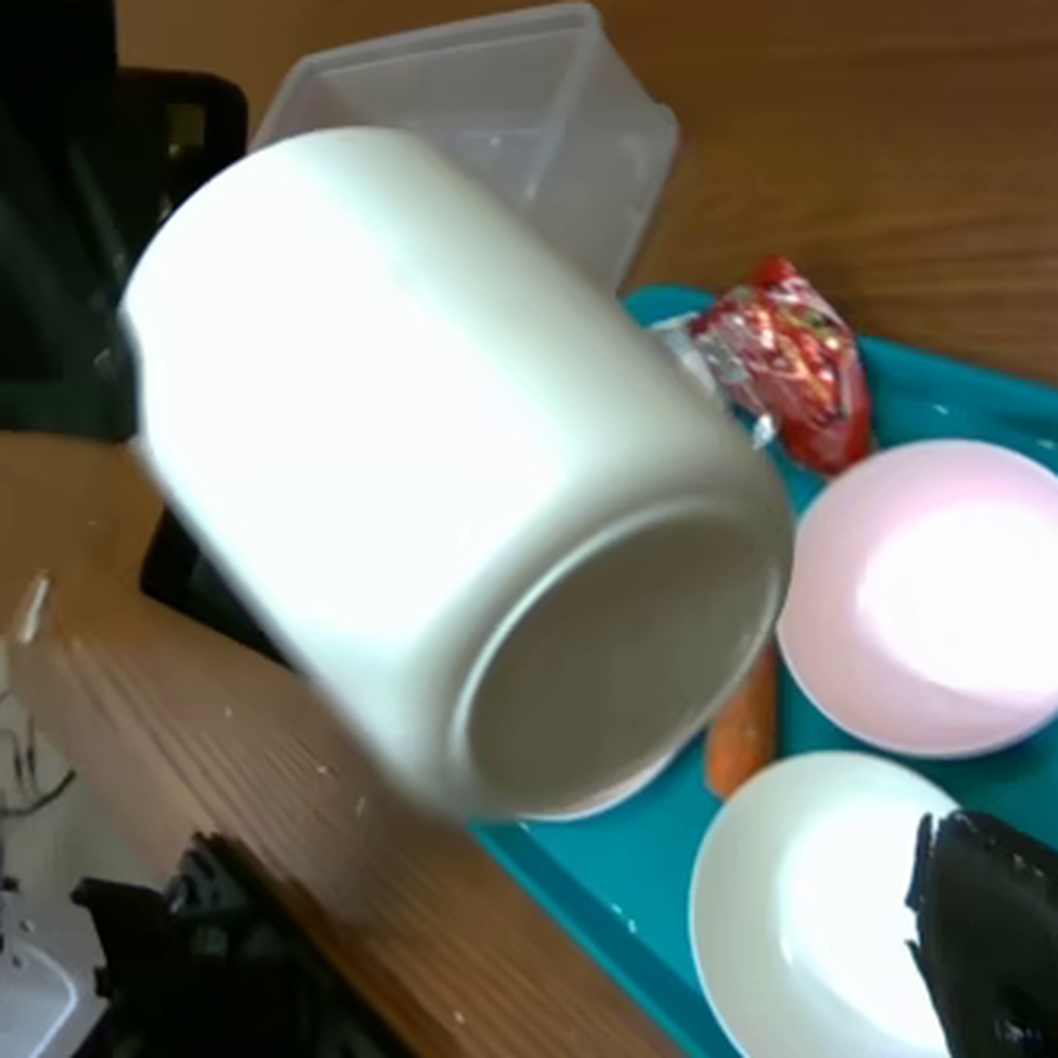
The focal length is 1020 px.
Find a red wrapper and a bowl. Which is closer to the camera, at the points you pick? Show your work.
Red wrapper: at (773, 337), depth ~ 48.2 cm
Bowl: at (949, 601), depth ~ 40.8 cm
Depths: 40.8 < 48.2
Answer: bowl
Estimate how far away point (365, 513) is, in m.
0.114
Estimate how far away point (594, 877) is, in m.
0.481
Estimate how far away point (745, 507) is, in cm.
11.6
